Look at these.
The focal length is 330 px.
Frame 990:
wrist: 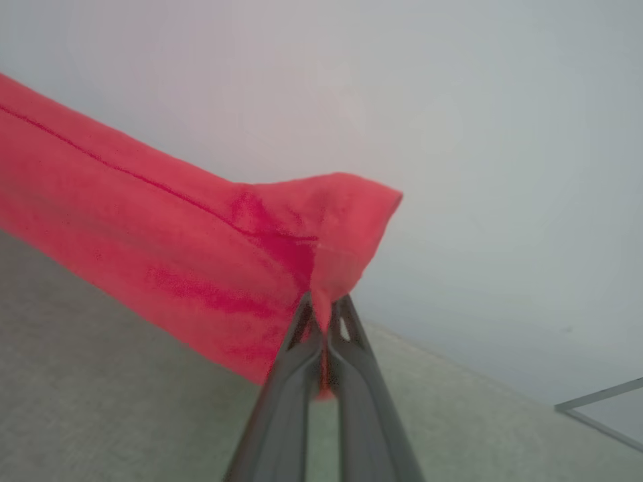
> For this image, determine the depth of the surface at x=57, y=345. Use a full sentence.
The camera sees the surface at x=57, y=345 at a depth of 0.158 m.
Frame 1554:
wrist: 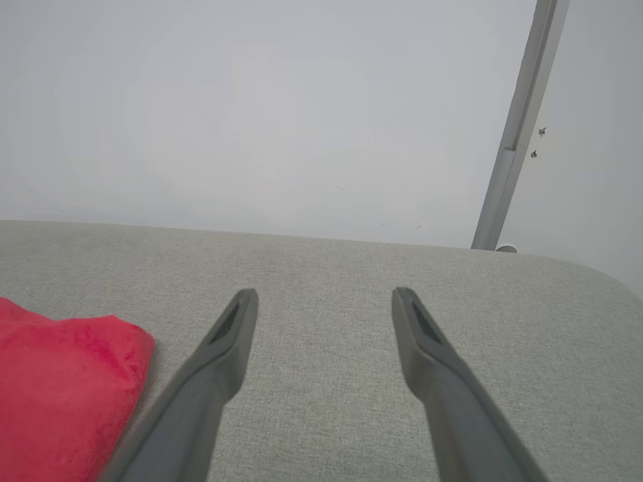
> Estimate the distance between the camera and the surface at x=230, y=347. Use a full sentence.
Judging by eye, the surface at x=230, y=347 is 0.081 m from the camera.
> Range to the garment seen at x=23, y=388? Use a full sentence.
The scene depth at the garment seen at x=23, y=388 is 0.196 m.
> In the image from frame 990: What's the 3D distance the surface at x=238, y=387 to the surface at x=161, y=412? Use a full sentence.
From the surface at x=238, y=387 to the surface at x=161, y=412 it is 0.037 m.
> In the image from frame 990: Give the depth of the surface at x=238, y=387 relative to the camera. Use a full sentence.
The scene depth at the surface at x=238, y=387 is 0.172 m.
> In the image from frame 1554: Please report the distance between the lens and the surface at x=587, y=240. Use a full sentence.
Judging by eye, the surface at x=587, y=240 is 0.681 m from the camera.
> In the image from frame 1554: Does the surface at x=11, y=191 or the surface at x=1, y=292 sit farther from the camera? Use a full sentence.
Between the surface at x=11, y=191 and the surface at x=1, y=292, the object deeper in the scene is the surface at x=11, y=191.
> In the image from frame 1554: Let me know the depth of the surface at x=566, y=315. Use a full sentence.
From the lens, the surface at x=566, y=315 is about 0.322 m away.
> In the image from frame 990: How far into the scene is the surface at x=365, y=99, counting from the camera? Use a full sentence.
Along the camera's viewing axis, the surface at x=365, y=99 is 0.258 m out.
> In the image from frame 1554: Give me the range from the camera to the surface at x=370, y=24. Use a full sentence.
The estimated depth of the surface at x=370, y=24 from the camera is 0.477 m.
